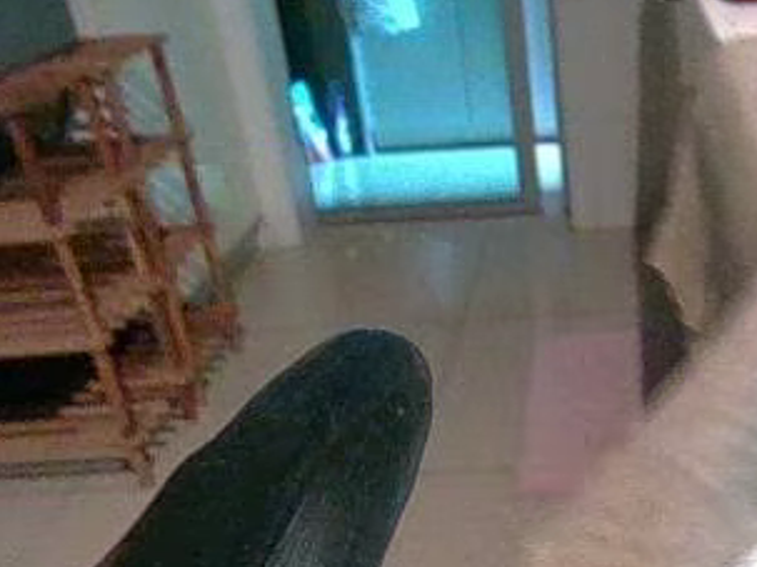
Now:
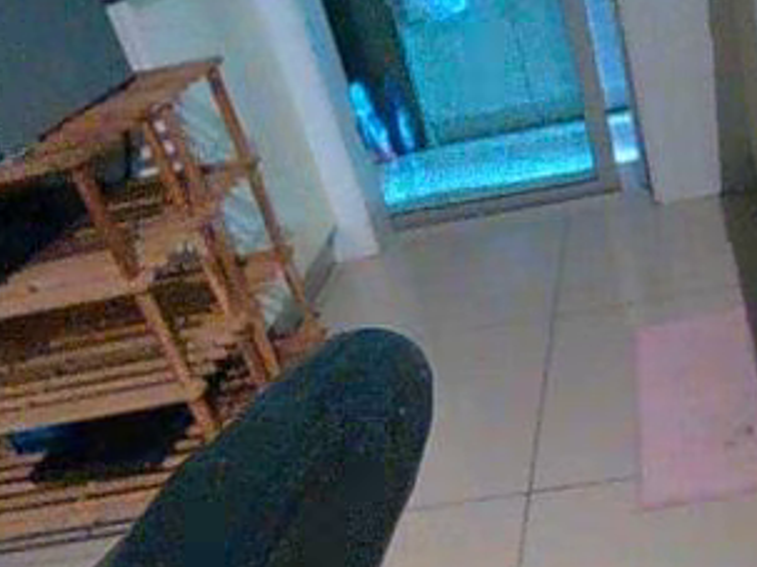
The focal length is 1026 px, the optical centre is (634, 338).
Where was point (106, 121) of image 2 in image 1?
[47, 78]
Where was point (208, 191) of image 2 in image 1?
[138, 159]
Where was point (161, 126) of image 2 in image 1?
[100, 91]
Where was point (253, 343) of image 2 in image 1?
[164, 308]
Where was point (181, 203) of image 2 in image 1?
[110, 167]
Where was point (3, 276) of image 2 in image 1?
out of view
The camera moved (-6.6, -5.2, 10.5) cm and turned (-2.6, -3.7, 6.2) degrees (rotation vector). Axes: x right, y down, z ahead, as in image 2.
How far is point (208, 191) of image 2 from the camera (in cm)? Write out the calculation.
In image 1: (138, 159)
Lens distortion: small
With the camera's turn undone = (138, 159) rotated by (2.6, 3.7, -6.2) degrees = (196, 167)
Shift in y = 167 - 191 = -24 px
Pixels from centre = 167 - 338 = -171 px
Depth = (focal length * move down - pixels from centre * move ahead) / shift = (1026 * (-5.2) - (-171) * 10.5) / (-24) = (-5335.2 - (-1795.5)) / (-24) = -3539.7 / (-24) = 147.5 cm
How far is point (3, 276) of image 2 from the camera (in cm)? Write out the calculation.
In image 1: out of view, so can't triangulate
Depth: about 129.9 cm
